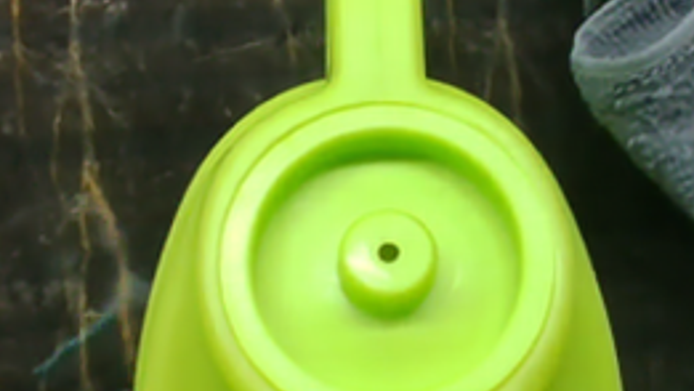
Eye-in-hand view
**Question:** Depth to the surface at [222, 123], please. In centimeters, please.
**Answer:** 40.8

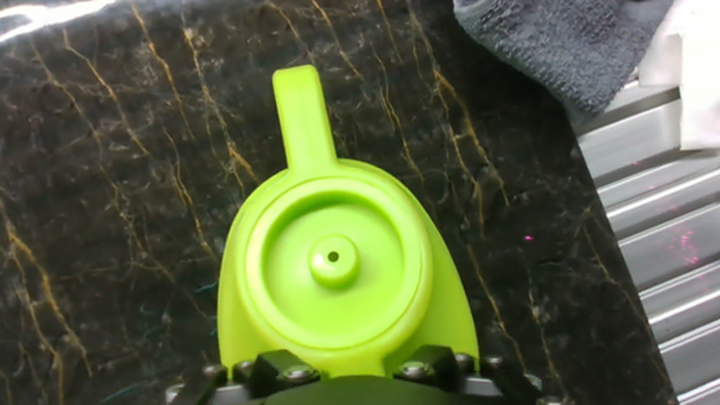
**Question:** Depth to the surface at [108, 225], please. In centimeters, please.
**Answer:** 38.9

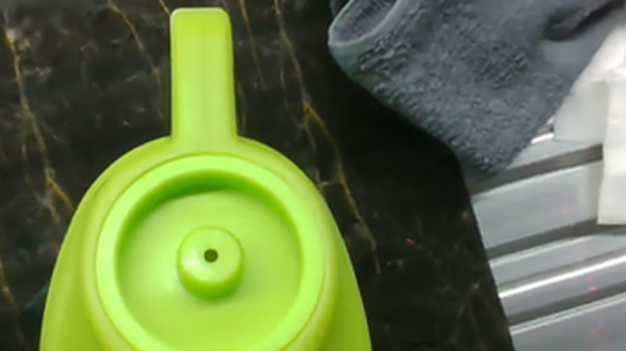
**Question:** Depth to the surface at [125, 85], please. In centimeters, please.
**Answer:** 43.6

